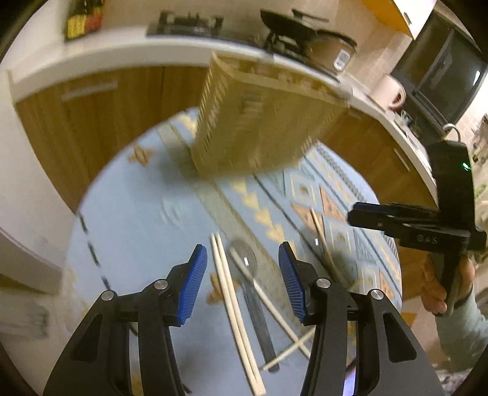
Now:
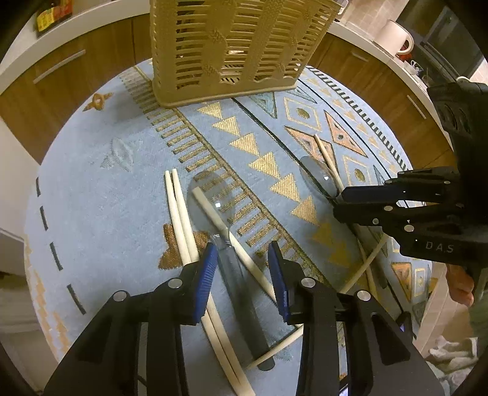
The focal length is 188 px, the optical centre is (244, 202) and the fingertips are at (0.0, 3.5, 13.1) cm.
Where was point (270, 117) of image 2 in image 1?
[280, 195]
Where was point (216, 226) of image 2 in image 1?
[245, 276]
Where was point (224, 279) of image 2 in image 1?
[250, 311]
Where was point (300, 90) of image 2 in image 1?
[303, 167]
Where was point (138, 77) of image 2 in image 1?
[175, 138]
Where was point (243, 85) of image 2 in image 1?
[264, 166]
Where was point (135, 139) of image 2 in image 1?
[182, 203]
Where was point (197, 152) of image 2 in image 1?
[231, 222]
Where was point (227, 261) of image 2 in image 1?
[252, 299]
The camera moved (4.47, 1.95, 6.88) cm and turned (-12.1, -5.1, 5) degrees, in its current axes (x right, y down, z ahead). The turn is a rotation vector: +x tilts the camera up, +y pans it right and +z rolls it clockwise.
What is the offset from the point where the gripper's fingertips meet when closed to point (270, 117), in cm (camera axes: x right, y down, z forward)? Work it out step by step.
In image 1: (280, 195)
Lens distortion: too large to triangulate
Depth: about 18.6 cm
Right of the camera: about 2.8 cm
Down from the camera: about -9.2 cm
From the fingertips = (right, down, depth) - fingertips = (2.8, -9.2, 18.6) - (0.0, 3.5, 13.1) = (2.8, -12.7, 5.5) cm
Between the fingers? no
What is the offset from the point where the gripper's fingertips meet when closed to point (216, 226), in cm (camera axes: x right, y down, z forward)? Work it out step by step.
In image 1: (245, 276)
Lens distortion: small
Without the rotation = (245, 276) rotated by (12.1, 5.1, -5) degrees = (266, 232)
Shift in x = 266 - 216 = 50 px
Pixels from centre = 266 - 244 = 22 px
Depth = (focal length * move right - pixels from centre * move ahead) / shift = (188 * 4.47 - 22 * 6.88) / 50 = (840.36 - 151.36) / 50 = 689 / 50 = 13.8 cm
Right of the camera = (x - centre x) * depth / focal length = (216 - 244) * 13.8 / 188 = -2.1 cm
Down from the camera = (y - centre y) * depth / focal length = (226 - 202) * 13.8 / 188 = 1.8 cm
From the fingertips = (right, down, depth) - fingertips = (-2.1, 1.8, 13.8) - (0.0, 3.5, 13.1) = (-2.1, -1.7, 0.7) cm
Between the fingers? maybe
